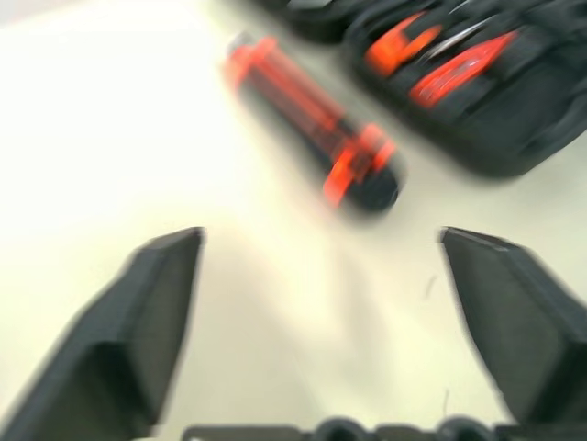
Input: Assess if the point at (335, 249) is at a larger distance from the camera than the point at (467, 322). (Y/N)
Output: Y.
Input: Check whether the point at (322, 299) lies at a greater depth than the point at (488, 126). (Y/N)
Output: N.
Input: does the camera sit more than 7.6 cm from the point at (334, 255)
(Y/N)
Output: Y.
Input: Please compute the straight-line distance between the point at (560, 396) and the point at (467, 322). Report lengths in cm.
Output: 2.8 cm.
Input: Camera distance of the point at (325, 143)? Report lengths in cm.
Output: 19.3 cm.
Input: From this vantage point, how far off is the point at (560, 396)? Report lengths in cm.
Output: 6.2 cm.
